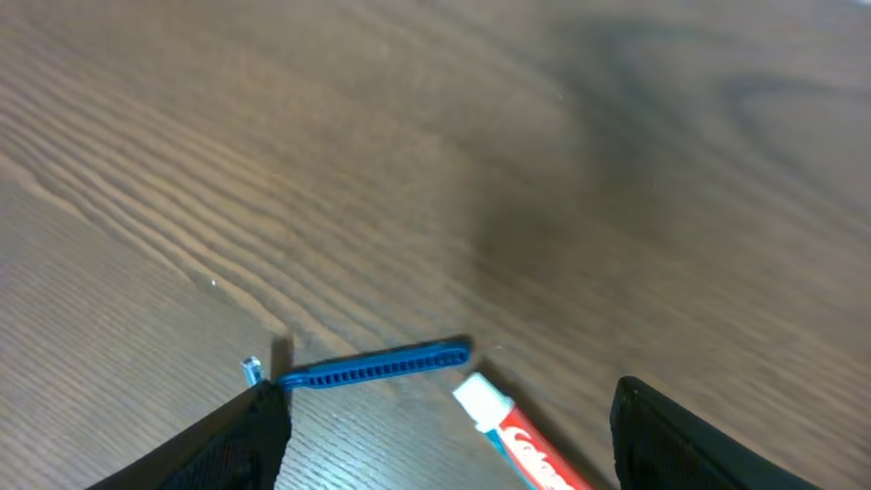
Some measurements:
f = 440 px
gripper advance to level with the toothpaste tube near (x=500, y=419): 3 in
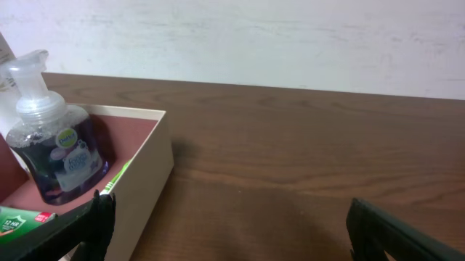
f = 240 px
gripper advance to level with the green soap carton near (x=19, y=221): 4 in
